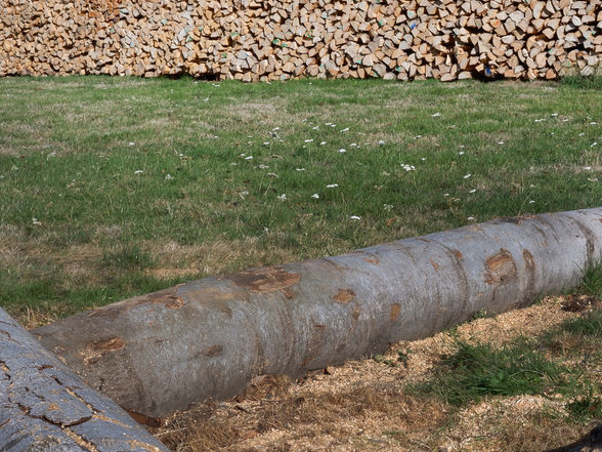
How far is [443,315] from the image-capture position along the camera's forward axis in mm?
3865

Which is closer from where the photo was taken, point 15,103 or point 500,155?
point 500,155

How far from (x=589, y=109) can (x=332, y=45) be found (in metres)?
5.00

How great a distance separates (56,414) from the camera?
7.11 ft

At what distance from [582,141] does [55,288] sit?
425 centimetres

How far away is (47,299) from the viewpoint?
4.43 meters

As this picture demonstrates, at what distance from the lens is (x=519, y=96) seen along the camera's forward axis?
983 centimetres

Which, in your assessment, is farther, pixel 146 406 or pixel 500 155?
pixel 500 155

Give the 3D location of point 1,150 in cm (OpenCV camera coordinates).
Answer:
(-249, -64, 834)

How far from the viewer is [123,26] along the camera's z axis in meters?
15.2

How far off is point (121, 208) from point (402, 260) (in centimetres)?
266

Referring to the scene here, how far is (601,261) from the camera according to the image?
4308 mm

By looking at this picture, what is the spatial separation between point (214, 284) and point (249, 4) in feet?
35.3

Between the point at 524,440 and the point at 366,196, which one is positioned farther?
the point at 366,196

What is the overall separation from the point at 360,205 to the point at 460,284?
192 cm

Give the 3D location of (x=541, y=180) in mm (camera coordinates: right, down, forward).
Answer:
(1516, -284, 5973)

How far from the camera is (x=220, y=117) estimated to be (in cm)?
971

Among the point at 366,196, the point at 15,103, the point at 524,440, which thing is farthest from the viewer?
the point at 15,103

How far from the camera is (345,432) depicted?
317 cm

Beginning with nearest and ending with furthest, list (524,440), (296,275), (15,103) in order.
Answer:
(524,440)
(296,275)
(15,103)

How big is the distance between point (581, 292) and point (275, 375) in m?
1.53

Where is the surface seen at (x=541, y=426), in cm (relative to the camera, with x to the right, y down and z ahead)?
(78, 65, 309)

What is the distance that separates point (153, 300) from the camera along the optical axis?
3.40 m
